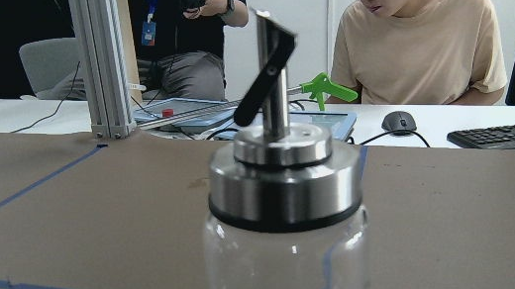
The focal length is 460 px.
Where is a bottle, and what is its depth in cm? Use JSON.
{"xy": [286, 224], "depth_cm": 13.4}
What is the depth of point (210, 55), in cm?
174.2
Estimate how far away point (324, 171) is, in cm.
13.7
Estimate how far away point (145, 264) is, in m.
0.399
